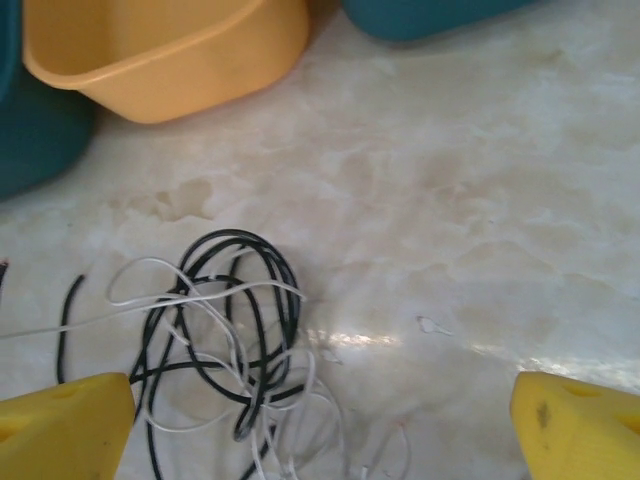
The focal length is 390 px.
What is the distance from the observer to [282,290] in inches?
8.22

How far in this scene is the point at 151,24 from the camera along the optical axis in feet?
0.914

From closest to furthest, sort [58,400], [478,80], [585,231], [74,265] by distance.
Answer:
[58,400]
[585,231]
[478,80]
[74,265]

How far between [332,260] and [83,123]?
0.190m

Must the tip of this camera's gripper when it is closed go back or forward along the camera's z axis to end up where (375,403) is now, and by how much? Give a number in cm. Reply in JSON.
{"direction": "forward", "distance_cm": 9.4}

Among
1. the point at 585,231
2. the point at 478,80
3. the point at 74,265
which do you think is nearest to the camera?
the point at 585,231

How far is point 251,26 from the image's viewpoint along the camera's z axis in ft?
0.608

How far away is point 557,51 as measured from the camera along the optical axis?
20.4 cm

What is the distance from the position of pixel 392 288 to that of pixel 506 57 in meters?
0.139

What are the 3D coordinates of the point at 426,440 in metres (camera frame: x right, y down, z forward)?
(0.049, 0.090, 0.178)

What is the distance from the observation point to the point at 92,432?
7.8 cm

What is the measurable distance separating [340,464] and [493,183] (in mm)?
156

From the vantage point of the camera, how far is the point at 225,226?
231mm

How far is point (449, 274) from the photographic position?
0.632 ft

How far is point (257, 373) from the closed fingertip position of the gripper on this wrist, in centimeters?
12.1

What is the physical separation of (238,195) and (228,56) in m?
0.075

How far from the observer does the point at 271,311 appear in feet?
0.694

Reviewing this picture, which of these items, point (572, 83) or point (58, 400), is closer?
point (58, 400)

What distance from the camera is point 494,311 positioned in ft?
0.602

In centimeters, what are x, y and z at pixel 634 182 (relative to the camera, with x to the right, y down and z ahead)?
(14.6, -2.9, 18.1)

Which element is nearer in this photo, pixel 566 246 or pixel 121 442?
pixel 121 442

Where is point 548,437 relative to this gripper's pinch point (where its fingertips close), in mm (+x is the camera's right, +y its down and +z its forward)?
(47, 5, -12)

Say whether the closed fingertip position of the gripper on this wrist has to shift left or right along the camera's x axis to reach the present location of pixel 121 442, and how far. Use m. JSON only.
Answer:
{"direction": "left", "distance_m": 0.046}

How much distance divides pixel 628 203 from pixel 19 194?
373mm

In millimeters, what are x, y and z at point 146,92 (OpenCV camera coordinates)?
(-95, -83, 213)

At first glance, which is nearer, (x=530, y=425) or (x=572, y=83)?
(x=530, y=425)

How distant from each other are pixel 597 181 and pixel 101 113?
0.308 meters
